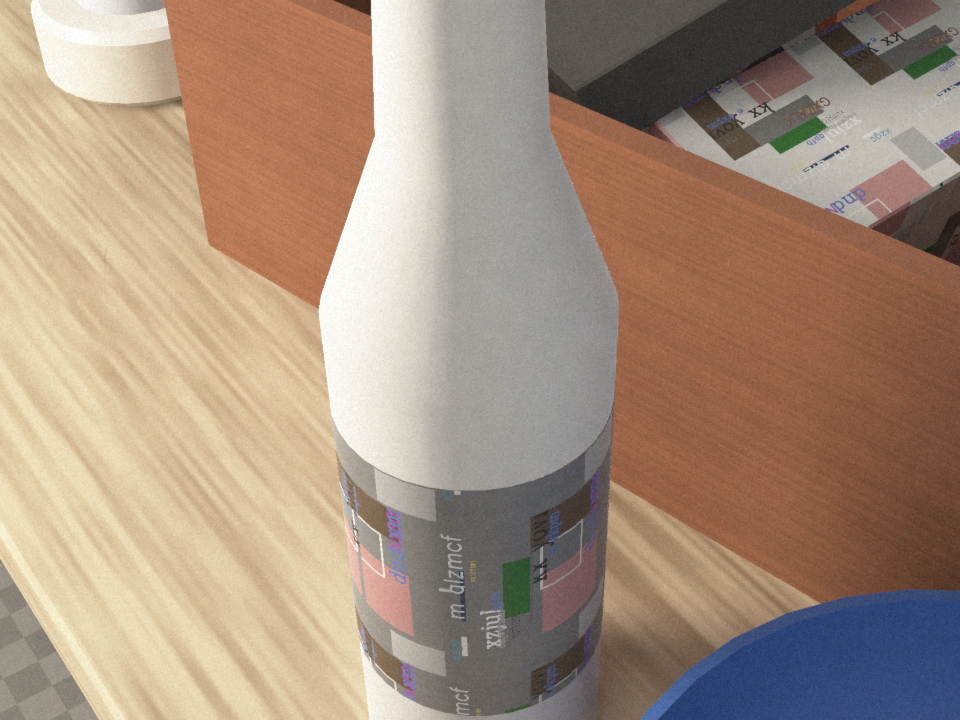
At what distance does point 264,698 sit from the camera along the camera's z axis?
0.381 metres

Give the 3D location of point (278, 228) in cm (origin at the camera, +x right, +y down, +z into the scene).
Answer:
(-7.0, -4.5, 49.4)

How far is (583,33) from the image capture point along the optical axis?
0.428 m

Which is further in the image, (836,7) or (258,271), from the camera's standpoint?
(258,271)

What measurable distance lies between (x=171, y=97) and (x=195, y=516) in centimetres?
24.0

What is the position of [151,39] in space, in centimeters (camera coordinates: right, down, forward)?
(-13.5, -13.2, 58.7)

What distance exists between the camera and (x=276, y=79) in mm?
448

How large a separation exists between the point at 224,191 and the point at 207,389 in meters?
0.076

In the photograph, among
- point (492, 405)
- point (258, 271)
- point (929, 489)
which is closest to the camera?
point (492, 405)

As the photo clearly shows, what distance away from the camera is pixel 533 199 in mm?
254

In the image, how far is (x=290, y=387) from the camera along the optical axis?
47.4 cm

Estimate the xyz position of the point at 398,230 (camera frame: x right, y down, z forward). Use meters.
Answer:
(-0.015, -0.023, 0.255)

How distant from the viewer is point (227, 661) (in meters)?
0.391

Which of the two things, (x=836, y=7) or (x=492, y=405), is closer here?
(x=492, y=405)

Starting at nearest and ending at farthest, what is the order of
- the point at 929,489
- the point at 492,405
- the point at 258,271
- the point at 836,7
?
the point at 492,405 < the point at 929,489 < the point at 836,7 < the point at 258,271

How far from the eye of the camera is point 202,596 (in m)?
0.408

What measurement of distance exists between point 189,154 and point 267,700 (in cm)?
27.2

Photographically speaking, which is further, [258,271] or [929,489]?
[258,271]

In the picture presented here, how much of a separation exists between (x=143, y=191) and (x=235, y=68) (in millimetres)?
117

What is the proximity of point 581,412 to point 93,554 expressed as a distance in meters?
0.201

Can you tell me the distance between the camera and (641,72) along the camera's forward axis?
1.339 ft

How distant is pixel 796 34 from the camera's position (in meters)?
0.417

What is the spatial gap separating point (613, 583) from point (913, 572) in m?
0.084
